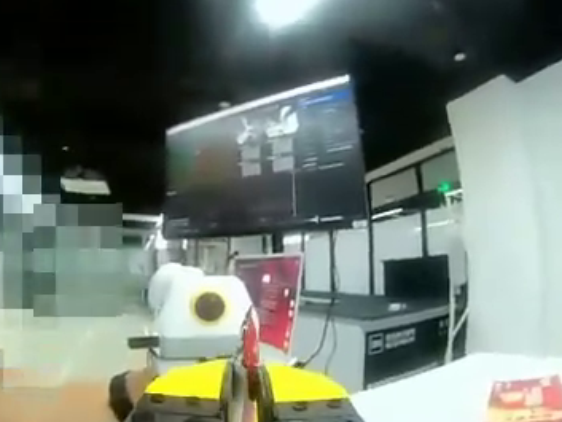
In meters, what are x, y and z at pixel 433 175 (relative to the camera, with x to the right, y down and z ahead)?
(1.914, -0.423, 3.886)

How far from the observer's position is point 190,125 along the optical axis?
0.96m

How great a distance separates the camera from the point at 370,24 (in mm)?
2062

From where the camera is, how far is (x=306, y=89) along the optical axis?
0.78 m

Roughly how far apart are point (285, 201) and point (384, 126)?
308.2 cm

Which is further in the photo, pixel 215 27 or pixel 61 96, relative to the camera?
pixel 61 96

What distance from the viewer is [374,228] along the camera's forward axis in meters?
4.79

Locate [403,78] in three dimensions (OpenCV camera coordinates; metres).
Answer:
(1.094, -1.137, 2.650)

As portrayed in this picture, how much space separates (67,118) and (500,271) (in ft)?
14.19

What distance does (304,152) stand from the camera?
0.77m

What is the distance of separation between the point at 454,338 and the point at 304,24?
106.51 inches

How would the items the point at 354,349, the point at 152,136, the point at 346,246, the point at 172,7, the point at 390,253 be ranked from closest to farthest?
the point at 172,7, the point at 354,349, the point at 152,136, the point at 390,253, the point at 346,246

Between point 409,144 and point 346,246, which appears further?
point 346,246

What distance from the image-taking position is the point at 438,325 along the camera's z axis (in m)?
2.49

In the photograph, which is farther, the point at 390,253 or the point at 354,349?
the point at 390,253

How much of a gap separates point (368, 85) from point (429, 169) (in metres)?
1.72

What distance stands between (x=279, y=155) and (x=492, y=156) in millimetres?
2421

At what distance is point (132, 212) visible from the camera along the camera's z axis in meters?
4.77

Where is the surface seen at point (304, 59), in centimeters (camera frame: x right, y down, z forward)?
(20.9, -118.5, 246.3)

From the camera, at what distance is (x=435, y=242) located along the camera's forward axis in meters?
3.77

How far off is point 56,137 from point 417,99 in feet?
13.14

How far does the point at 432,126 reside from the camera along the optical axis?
3.40m

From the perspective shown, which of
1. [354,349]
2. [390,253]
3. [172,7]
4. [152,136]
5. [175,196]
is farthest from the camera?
[390,253]
